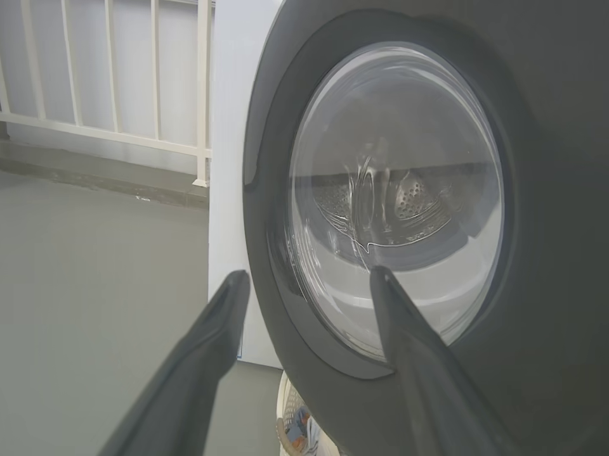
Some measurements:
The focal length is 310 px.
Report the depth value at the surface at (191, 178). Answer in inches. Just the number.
56.4
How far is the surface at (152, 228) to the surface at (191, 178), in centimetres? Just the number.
37.3
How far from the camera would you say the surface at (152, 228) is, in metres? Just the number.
1.140
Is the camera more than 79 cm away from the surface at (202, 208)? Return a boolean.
true
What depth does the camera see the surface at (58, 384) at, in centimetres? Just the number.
59.3
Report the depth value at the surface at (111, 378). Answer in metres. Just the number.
0.622
